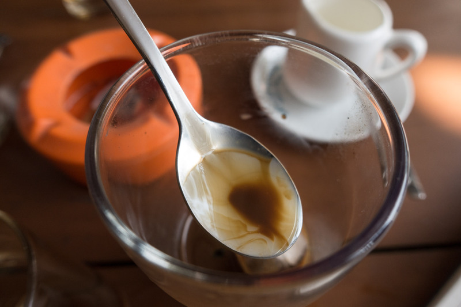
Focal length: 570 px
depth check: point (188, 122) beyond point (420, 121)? no
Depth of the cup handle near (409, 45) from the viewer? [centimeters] about 33.1cm
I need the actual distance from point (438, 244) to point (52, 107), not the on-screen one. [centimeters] about 21.1cm
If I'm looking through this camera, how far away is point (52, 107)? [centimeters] about 30.3cm
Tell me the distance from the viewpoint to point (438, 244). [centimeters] about 28.5cm
